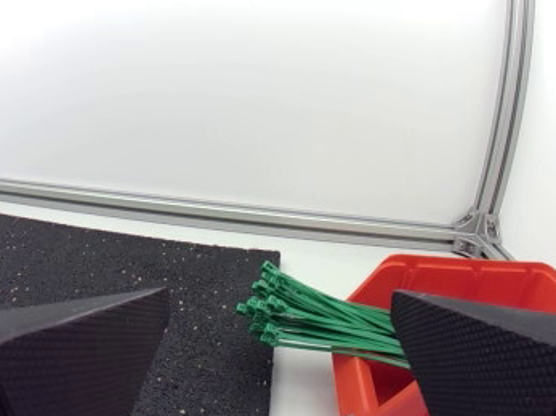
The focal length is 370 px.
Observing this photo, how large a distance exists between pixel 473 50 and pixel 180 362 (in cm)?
63.6

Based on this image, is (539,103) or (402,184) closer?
(539,103)

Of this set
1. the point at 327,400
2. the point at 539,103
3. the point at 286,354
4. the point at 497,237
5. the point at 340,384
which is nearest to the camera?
the point at 340,384

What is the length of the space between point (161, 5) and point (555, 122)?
0.660m

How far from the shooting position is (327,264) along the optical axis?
0.539 metres

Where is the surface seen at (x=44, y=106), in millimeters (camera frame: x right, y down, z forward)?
(-463, -199, 593)

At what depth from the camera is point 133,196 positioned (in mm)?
623

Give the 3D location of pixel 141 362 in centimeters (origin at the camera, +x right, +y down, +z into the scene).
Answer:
(-3.6, 4.1, 8.6)

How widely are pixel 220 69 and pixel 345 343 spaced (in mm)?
472

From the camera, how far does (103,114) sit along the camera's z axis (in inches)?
23.51

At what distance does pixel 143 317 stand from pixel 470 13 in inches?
26.07

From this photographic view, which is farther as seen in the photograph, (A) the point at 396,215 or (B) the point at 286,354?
(A) the point at 396,215

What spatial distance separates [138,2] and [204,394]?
59.6 centimetres

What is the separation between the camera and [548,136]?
17.27 inches

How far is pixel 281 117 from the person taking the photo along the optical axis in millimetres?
591

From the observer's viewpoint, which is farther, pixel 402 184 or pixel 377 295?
pixel 402 184

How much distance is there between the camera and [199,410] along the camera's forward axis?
259 mm

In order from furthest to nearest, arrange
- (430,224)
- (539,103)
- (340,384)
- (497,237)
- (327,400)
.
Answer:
(430,224)
(497,237)
(539,103)
(327,400)
(340,384)

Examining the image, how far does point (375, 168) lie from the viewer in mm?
614

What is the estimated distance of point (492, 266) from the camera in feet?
1.011

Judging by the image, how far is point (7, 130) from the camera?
24.09 inches

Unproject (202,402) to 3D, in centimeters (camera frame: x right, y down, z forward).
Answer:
(-6.3, 16.2, 26.8)

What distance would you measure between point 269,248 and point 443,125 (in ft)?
1.197
